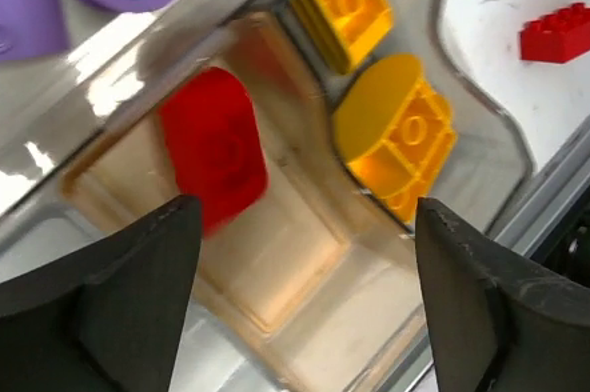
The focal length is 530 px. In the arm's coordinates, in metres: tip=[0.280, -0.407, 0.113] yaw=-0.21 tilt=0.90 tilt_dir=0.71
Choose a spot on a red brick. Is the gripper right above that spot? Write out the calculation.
Red brick: at (212, 146)
Spot straight below the gripper: (207, 164)
Error right in the image ≈ 0.003 m
Error up in the image ≈ 0.007 m
Image right, in the arm's axes = (cos(yaw), sin(yaw)) = (cos(-0.21), sin(-0.21)) = (0.978, -0.208)
Image up, in the arm's axes = (-sin(yaw), cos(yaw)) = (0.208, 0.978)
Move = error right · image right + error up · image up = 0.003 · (0.978, -0.208) + 0.007 · (0.208, 0.978) = (0.004, 0.006) m
Target = tip + move = (0.280, -0.407) + (0.004, 0.006) = (0.284, -0.401) m
Length of the move = √(0.004² + 0.006²) = 0.007 m
Lined up (within 0.02 m)? 0.007 < 0.02, so yes
